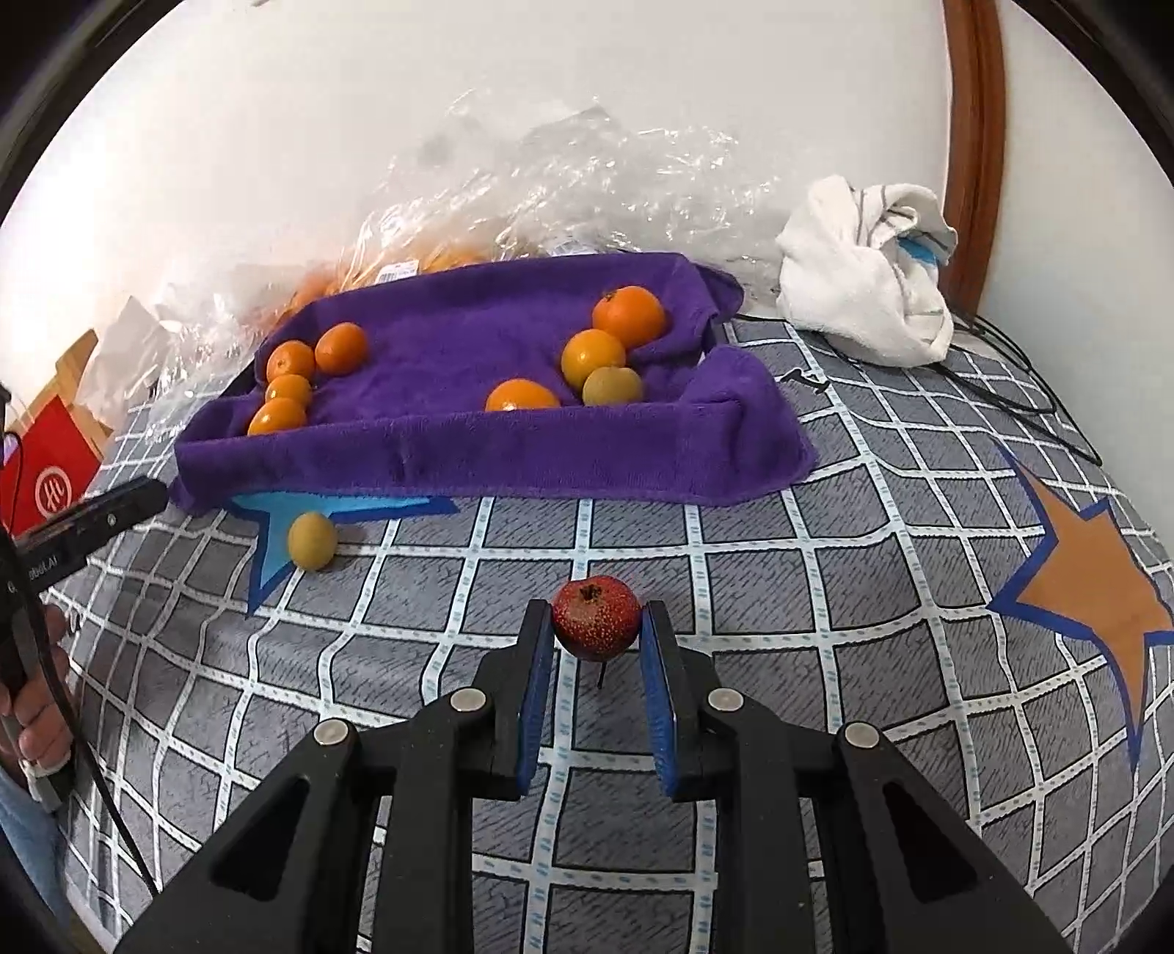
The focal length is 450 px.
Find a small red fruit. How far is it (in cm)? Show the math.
Position in the image: (596, 610)
Opposite edges: (596, 576), (596, 661)
Apparent span = 661 - 576 = 85 px
True span ≈ 2.2 cm
Depth = focal length * true span / apparent span = 450 * 2.2 / 85 = 11.6 cm
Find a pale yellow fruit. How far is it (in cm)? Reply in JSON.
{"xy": [312, 541], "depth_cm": 16.4}
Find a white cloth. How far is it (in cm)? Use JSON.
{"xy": [862, 253], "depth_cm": 21.8}
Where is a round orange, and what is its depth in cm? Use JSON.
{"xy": [629, 312], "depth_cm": 23.8}
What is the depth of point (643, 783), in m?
0.109
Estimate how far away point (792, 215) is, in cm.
30.1
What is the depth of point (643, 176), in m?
0.342
